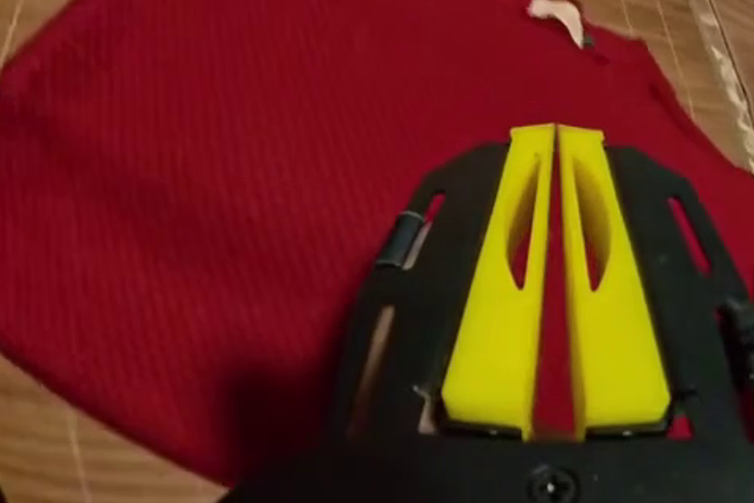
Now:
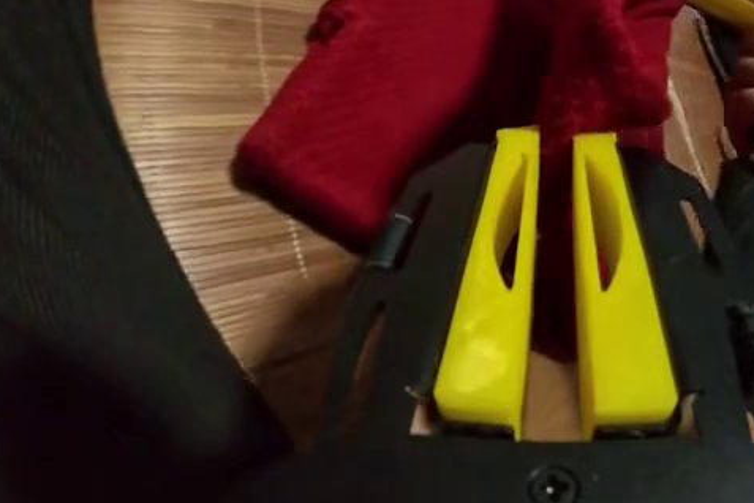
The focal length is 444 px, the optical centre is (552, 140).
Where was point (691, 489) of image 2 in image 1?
on the gripper
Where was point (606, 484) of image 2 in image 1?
on the gripper
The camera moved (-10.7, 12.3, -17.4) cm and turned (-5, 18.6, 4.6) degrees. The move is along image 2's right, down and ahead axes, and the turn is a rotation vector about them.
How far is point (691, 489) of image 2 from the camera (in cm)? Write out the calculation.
Match in image 1: it moves with the camera, so can't triangulate
Estimated depth ≈ 4.5 cm
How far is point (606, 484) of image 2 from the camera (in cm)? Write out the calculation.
Match in image 1: it moves with the camera, so can't triangulate
Estimated depth ≈ 4.6 cm
